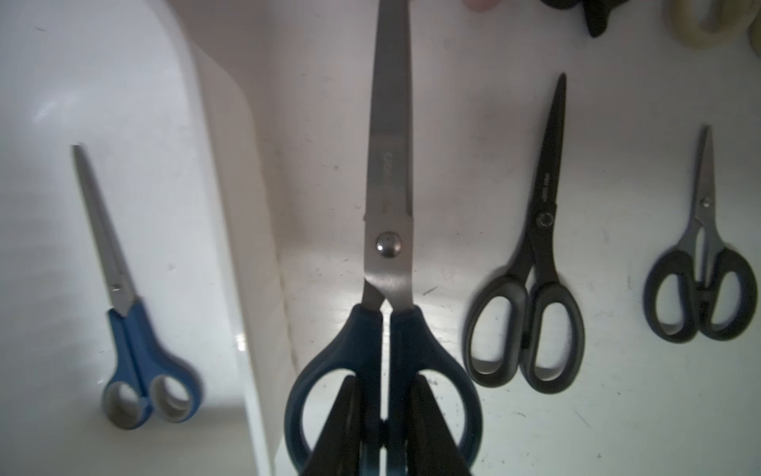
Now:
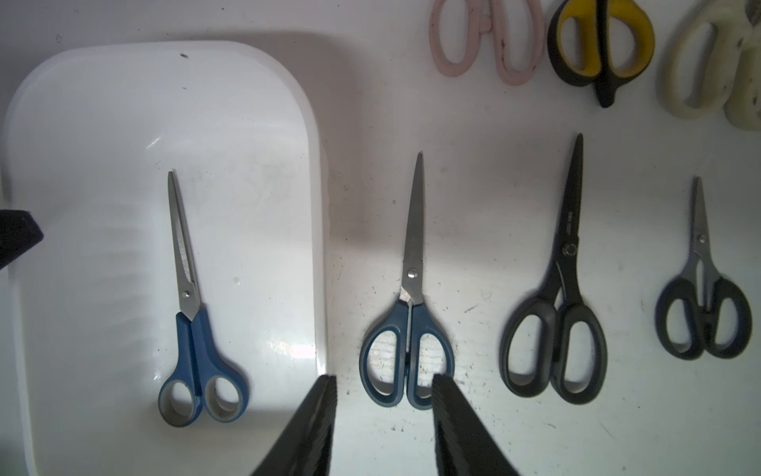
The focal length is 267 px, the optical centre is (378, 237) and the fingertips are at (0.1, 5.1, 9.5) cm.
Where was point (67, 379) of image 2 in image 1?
out of view
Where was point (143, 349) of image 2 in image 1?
[83, 352]
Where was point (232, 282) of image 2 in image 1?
[166, 270]
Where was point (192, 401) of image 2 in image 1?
[139, 402]
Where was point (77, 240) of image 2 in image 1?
out of view
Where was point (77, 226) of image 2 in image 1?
out of view
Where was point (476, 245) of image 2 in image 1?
[436, 217]
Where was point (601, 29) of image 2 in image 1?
out of view
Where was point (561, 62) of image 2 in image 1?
out of view
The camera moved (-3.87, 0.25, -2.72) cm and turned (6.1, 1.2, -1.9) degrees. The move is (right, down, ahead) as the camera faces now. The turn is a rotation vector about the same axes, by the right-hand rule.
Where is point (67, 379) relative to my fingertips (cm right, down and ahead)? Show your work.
Match in image 1: out of view, so can't triangulate
Estimated depth ≈ 15.7 cm
Right of the camera ≈ -18.4 cm
Down from the camera ≈ 7.8 cm
Offset = (right, down, depth) - fingertips = (-18.4, 7.8, 15.7) - (0.1, 5.1, 9.5) = (-18.5, 2.7, 6.2) cm
Between the fingers? no
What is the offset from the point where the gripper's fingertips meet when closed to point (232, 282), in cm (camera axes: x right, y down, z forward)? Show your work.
Match in image 1: (166, 270)
Lens distortion: small
With the camera's turn undone = (166, 270) rotated by (-6.1, -1.2, 1.9) degrees = (151, 293)
Disparity in x = 151 - 232 = -81 px
Pixels from centre = 151 - 378 = -227 px
Depth = (focal length * move right - pixels from centre * move ahead) / disparity = (267 * (-3.87) - (-227) * (-2.72)) / (-81) = (-1033.29 - 617.44) / (-81) = -1650.73 / (-81) = 20.4 cm
Right of the camera ≈ -11.2 cm
Down from the camera ≈ 3.2 cm
Offset = (right, down, depth) - fingertips = (-11.2, 3.2, 20.4) - (0.1, 5.1, 9.5) = (-11.3, -1.9, 10.9) cm
Between the fingers? no
